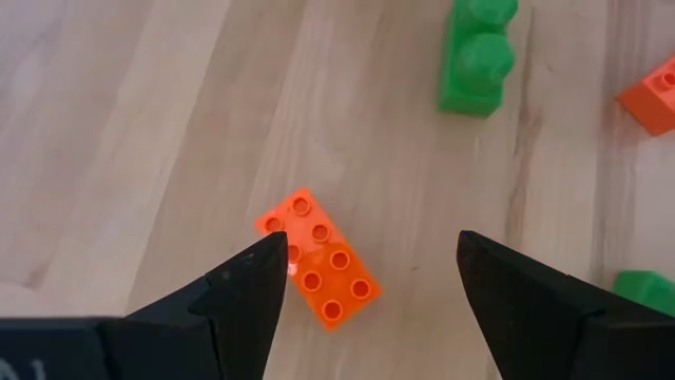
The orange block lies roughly 5 cm from the fingertips.
